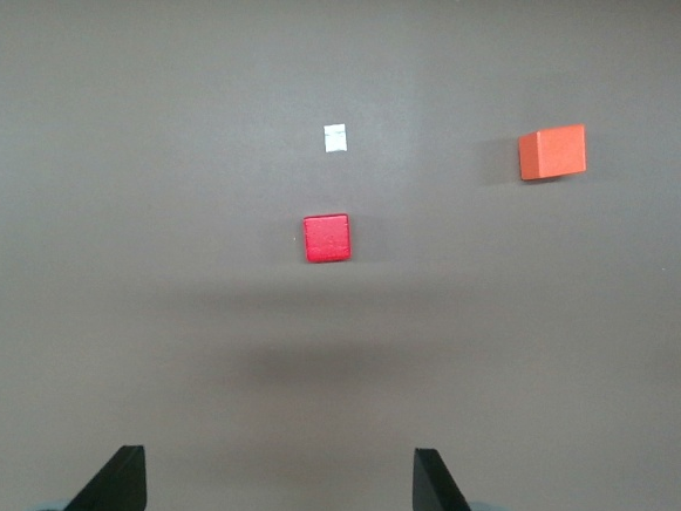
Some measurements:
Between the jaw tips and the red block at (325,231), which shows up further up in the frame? the red block at (325,231)
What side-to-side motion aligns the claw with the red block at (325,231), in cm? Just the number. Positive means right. 2.7
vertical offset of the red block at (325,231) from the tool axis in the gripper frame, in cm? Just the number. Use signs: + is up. 9.3
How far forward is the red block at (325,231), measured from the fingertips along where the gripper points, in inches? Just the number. 13.7
